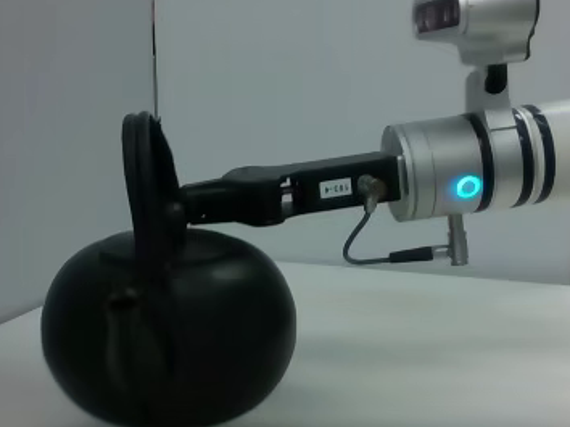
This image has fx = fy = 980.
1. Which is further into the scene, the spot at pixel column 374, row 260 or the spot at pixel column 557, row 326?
spot at pixel column 374, row 260
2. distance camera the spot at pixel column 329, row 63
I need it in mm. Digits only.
921
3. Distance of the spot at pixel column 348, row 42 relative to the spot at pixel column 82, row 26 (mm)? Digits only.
240
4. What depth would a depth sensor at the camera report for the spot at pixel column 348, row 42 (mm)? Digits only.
911
